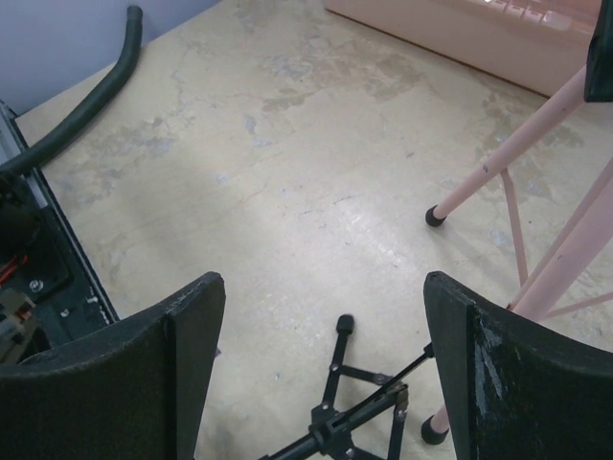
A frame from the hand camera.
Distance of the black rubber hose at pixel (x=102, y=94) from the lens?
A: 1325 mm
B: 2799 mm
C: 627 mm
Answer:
C
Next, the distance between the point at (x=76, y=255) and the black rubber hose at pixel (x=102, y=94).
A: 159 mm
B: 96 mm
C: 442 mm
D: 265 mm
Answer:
D
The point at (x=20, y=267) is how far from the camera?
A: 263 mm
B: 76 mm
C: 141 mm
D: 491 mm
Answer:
D
